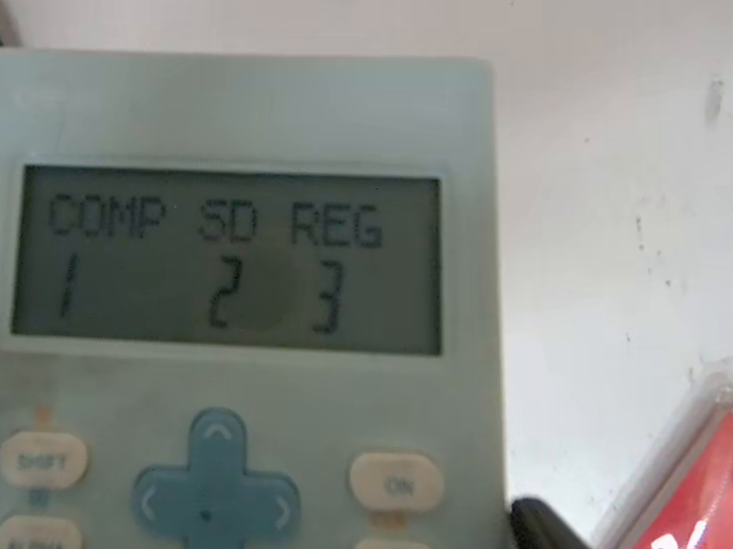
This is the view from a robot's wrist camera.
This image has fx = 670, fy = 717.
lens-to-pixel 525,346 distance (centimetres) ... 24
lens-to-pixel 353,237 distance (centimetres) ... 8
lens-to-pixel 180,283 distance (centimetres) ... 8
